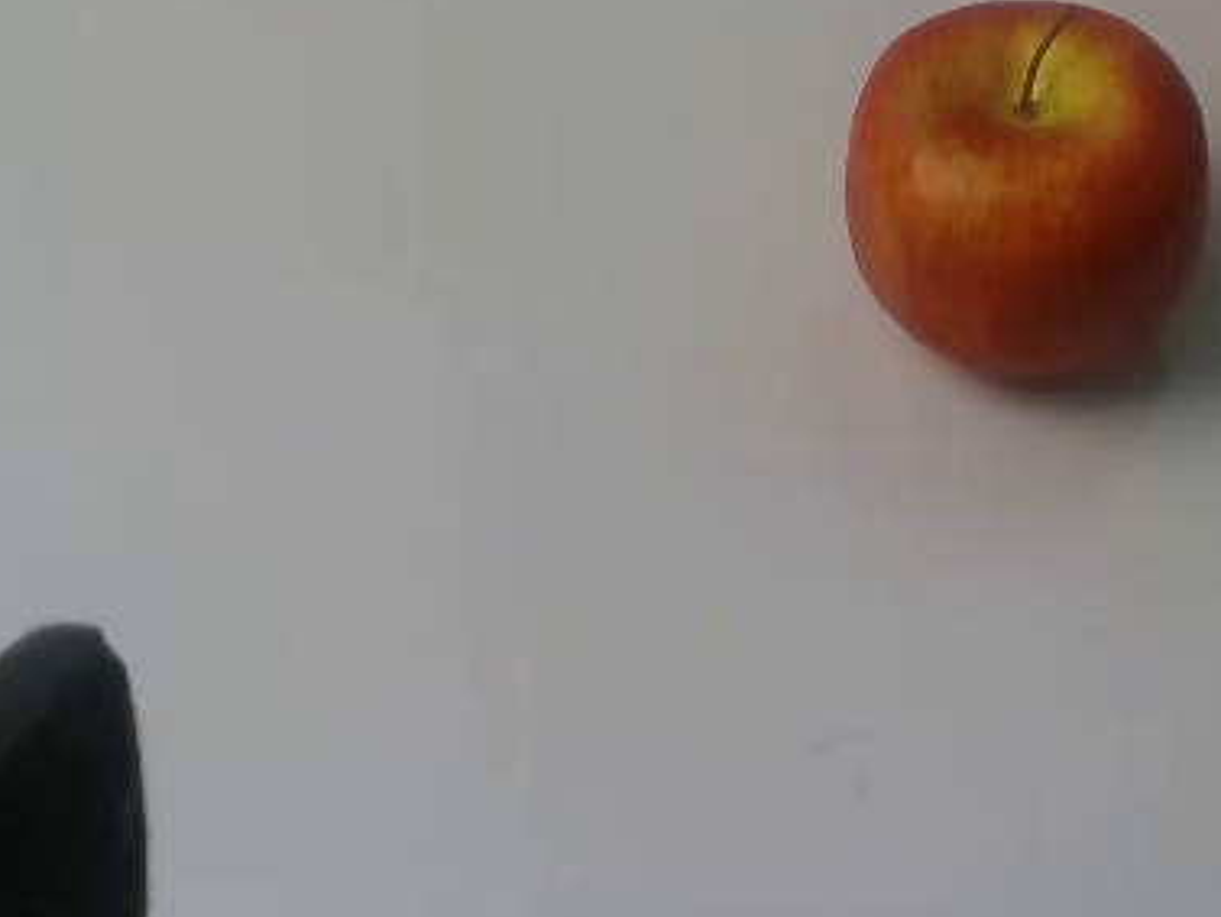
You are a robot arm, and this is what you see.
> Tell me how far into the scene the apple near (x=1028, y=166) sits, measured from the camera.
40.0 cm
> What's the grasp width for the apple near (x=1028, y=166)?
7.5 cm
